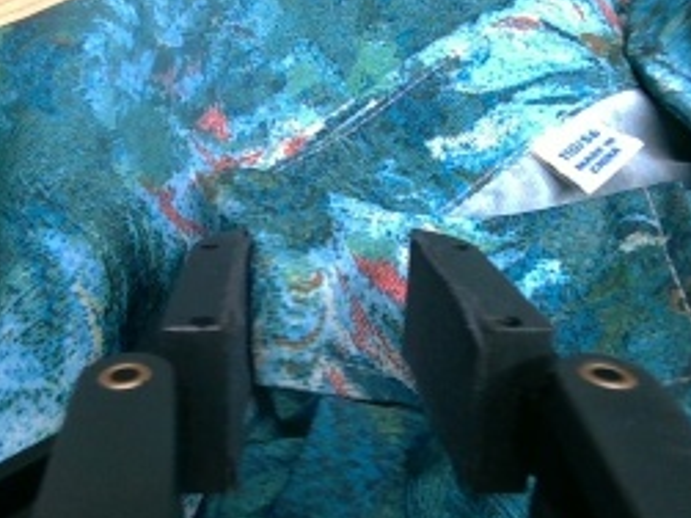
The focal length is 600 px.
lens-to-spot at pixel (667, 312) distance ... 10.6 cm
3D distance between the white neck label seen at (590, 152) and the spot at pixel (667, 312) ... 3.2 cm
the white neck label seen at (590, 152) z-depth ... 11.8 cm
